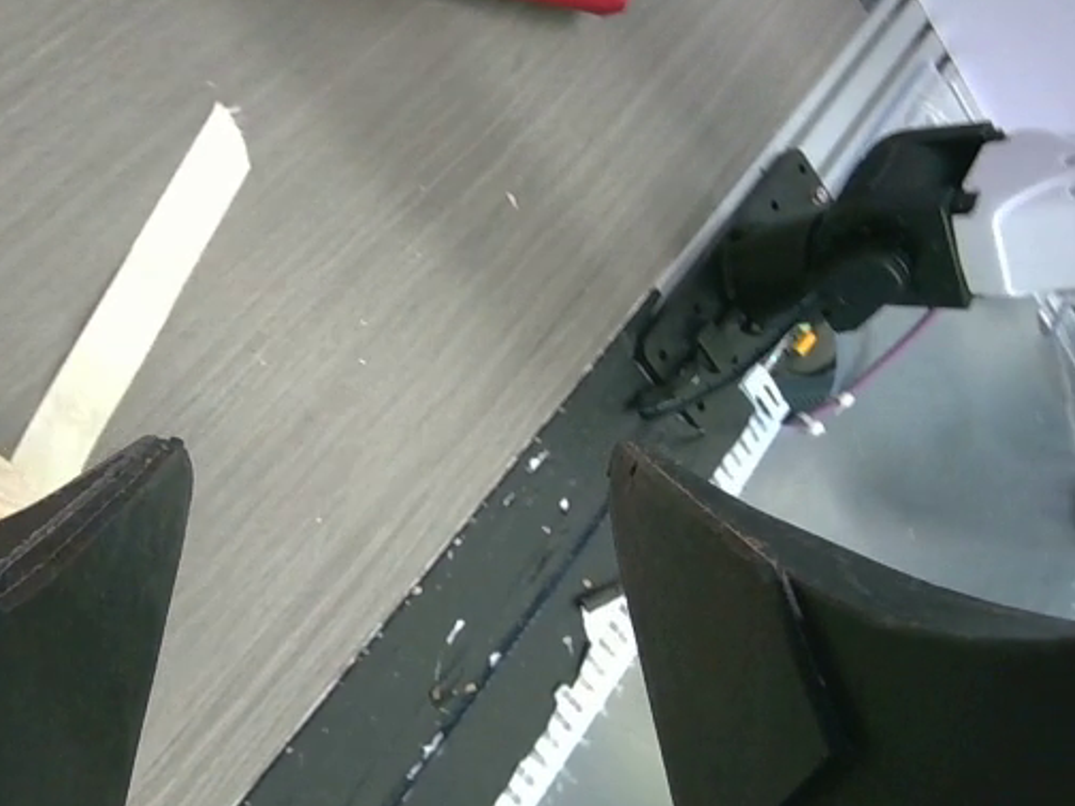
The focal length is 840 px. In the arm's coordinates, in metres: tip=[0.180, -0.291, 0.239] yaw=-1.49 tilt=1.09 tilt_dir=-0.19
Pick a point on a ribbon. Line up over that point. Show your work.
Ribbon: at (137, 295)
Going straight down, the gripper lands at: (152, 464)
Offset right in the image ≈ -0.009 m
Offset up in the image ≈ 0.069 m
Image right, in the arm's axes = (cos(yaw), sin(yaw)) = (cos(-1.49), sin(-1.49)) = (0.081, -0.997)
Image up, in the arm's axes = (-sin(yaw), cos(yaw)) = (0.997, 0.081)
Move = offset right * image right + offset up * image up = -0.009 * (0.081, -0.997) + 0.069 * (0.997, 0.081) = (0.068, 0.015) m
Goal = tip + move = (0.180, -0.291) + (0.068, 0.015) = (0.248, -0.276) m
Distance to move = sqrt(0.068^2 + 0.015^2) = 0.070 m
Already lined up (within 0.02 m)? 0.070 >= 0.02, so no
